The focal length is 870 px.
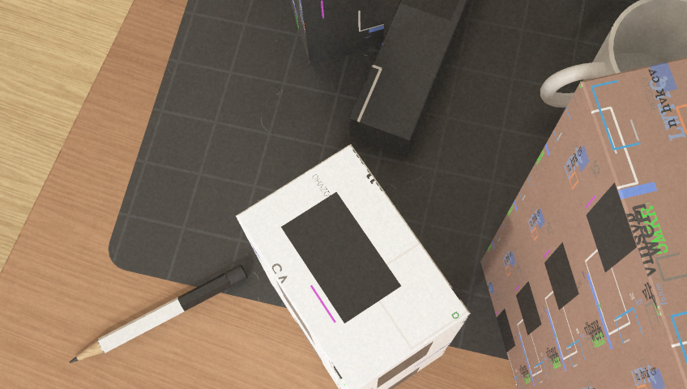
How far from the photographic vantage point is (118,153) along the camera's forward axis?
2.037 feet

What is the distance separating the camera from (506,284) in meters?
0.521

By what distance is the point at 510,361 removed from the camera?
564mm

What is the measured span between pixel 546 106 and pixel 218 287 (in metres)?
0.263

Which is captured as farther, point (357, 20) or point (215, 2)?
point (215, 2)

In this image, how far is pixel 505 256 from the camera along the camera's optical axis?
506 mm

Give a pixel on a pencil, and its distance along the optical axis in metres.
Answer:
(164, 313), 0.575 metres

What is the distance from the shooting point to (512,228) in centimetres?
47.3

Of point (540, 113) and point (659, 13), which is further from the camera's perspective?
point (540, 113)

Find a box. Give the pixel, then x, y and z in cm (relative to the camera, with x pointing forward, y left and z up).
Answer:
(354,275), at (42.1, -0.5, -3.9)

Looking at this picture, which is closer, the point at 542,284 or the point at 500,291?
the point at 542,284

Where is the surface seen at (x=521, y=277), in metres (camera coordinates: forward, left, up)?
(0.479, -0.097, -0.046)

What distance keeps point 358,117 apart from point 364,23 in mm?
67

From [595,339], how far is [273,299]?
0.267 meters

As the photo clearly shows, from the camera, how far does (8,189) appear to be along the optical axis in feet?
5.038

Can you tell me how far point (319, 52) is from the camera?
62.0 centimetres

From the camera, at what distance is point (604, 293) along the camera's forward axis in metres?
0.341

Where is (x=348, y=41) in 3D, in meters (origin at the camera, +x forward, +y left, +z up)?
(0.618, -0.004, 0.108)

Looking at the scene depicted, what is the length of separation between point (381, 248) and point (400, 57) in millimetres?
212
